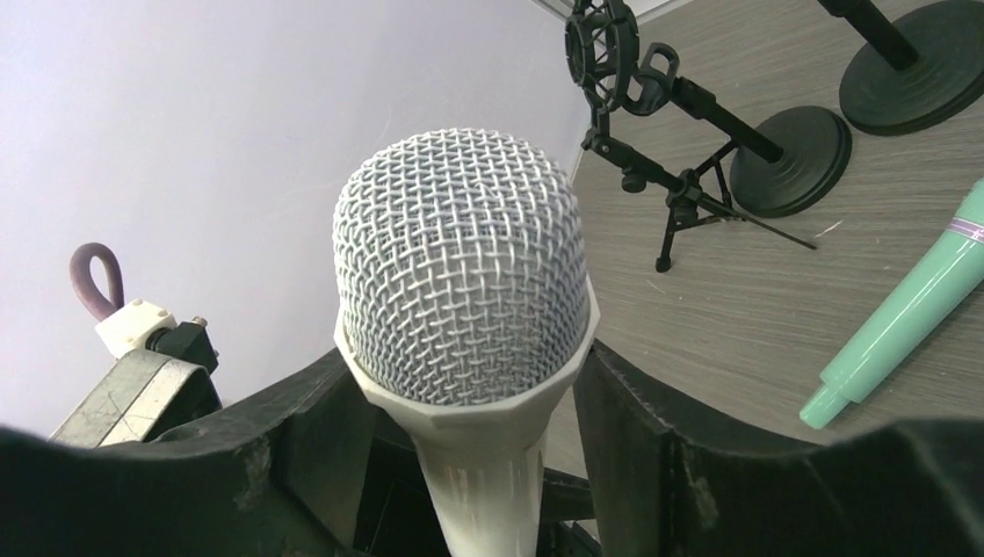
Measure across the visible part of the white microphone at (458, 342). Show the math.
Physical size ≈ 5.0 cm
Edges: (338, 344), (591, 341)
Apparent size = √((591 - 338)² + (344 - 341)²) = 253 px
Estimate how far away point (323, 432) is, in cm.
10.0
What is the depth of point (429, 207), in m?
0.085
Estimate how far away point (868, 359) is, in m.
0.355
